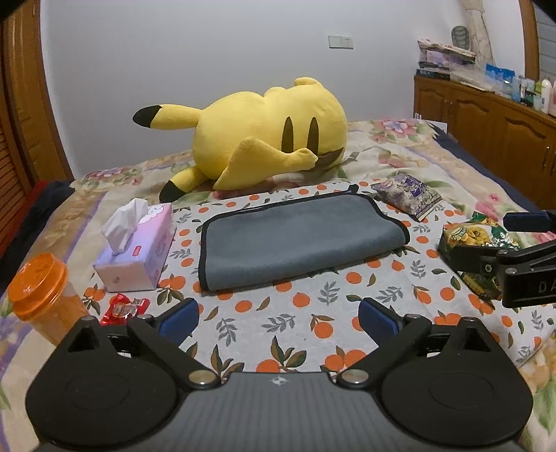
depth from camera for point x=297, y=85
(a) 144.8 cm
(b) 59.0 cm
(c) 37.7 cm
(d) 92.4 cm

(b) 59.0 cm

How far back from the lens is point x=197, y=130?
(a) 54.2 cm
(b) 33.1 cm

(a) 54.2 cm

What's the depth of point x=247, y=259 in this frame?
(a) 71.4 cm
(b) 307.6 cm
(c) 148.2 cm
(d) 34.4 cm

(d) 34.4 cm

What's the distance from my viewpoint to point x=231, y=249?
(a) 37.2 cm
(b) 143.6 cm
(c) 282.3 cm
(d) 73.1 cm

(a) 37.2 cm

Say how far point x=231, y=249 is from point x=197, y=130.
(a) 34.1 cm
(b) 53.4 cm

(a) 34.1 cm

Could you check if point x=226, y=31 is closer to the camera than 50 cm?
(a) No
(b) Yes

(a) No

